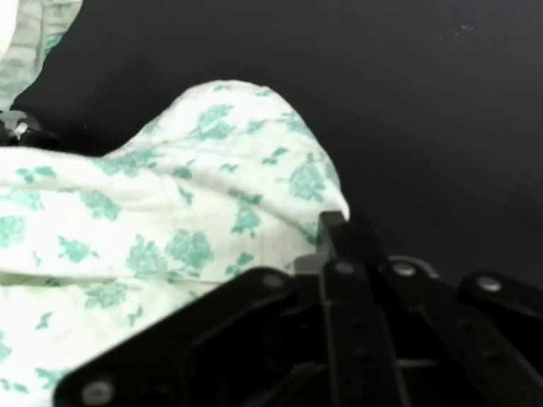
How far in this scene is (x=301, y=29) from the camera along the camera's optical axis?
1.040 ft

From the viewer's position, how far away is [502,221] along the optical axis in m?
0.372

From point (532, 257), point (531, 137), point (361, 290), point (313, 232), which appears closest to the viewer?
point (361, 290)

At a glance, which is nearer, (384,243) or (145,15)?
(145,15)

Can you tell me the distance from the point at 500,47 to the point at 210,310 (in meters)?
0.291

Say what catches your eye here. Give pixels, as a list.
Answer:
- cloth (79,237)
- stand knob (3,132)

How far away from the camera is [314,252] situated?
0.550ft

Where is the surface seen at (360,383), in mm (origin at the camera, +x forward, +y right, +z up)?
(82, 14, -28)

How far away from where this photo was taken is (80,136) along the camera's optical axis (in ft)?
1.118

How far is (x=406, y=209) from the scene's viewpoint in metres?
0.367

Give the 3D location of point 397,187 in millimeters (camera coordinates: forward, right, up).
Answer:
(360, 86, 11)

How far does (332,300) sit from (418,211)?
275 millimetres

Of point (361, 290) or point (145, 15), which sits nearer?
point (361, 290)

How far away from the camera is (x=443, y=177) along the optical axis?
1.174 ft

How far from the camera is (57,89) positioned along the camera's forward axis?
12.94 inches

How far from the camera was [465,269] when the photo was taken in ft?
1.273

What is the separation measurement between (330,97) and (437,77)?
0.225 ft

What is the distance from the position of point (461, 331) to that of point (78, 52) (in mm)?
296
